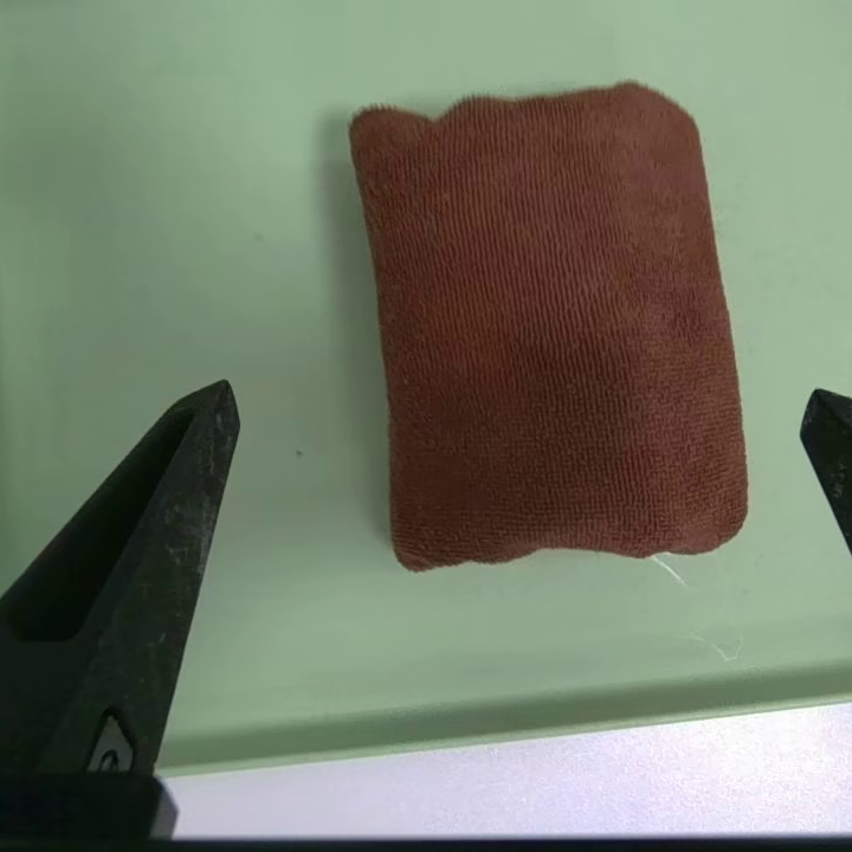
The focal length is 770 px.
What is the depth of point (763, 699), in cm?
23.0
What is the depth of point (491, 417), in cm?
17.6
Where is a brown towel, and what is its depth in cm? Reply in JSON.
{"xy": [557, 344], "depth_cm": 17.3}
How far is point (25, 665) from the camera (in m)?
0.069
